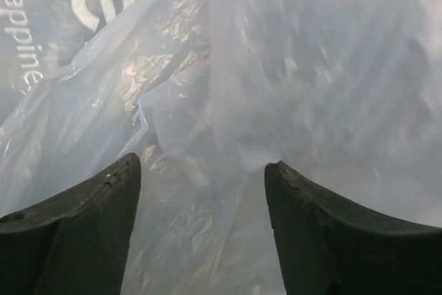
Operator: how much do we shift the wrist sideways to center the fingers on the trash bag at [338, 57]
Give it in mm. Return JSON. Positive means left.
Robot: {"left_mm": -78}
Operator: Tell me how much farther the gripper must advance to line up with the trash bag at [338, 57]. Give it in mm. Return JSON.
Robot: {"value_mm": 61}
